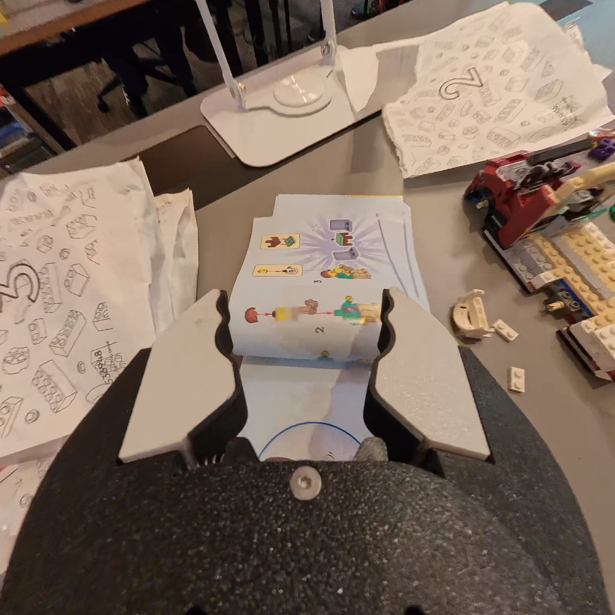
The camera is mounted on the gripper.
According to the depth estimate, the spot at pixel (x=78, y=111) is 191.8 centimeters from the camera.
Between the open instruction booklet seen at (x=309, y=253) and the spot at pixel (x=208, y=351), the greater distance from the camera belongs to the open instruction booklet seen at (x=309, y=253).
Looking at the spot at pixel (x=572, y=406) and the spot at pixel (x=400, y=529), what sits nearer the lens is the spot at pixel (x=400, y=529).
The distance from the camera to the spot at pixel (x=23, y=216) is 18.8 centimeters.
